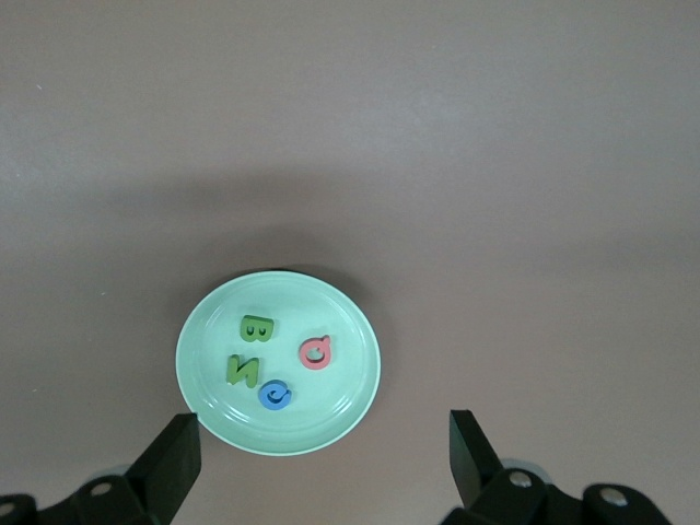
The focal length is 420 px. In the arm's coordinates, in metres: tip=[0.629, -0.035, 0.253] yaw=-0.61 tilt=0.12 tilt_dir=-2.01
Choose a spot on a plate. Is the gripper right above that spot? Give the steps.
Plate: at (213, 384)
Where the gripper would land: (333, 264)
Error right in the picture ≈ -0.124 m
Error up in the picture ≈ -0.123 m
Picture right, in the arm's axes = (cos(yaw), sin(yaw)) = (cos(-0.61), sin(-0.61)) = (0.820, -0.573)
Picture up, in the arm's axes = (-sin(yaw), cos(yaw)) = (0.573, 0.820)
Move = error right · picture right + error up · picture up = -0.124 · (0.820, -0.573) + (-0.123) · (0.573, 0.820) = (-0.172, -0.030) m
Goal = tip + move = (0.629, -0.035) + (-0.172, -0.030) = (0.457, -0.065) m
Distance to move = √((-0.172)² + (-0.030)²) = 0.175 m
Lined up (within 0.02 m)? 0.175 ≥ 0.02, so no
